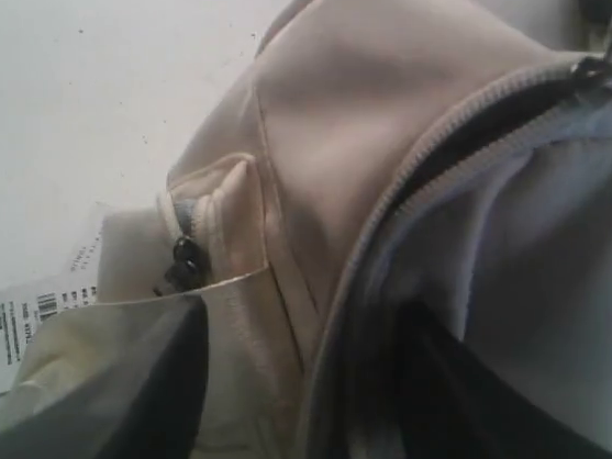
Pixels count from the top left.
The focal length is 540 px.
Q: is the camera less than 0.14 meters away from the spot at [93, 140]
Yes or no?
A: No
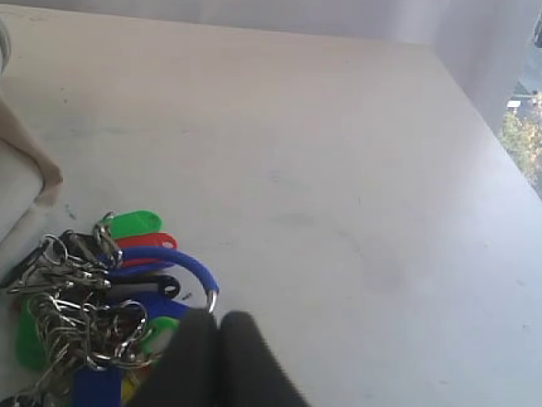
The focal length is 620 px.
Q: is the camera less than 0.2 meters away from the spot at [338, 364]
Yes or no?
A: No
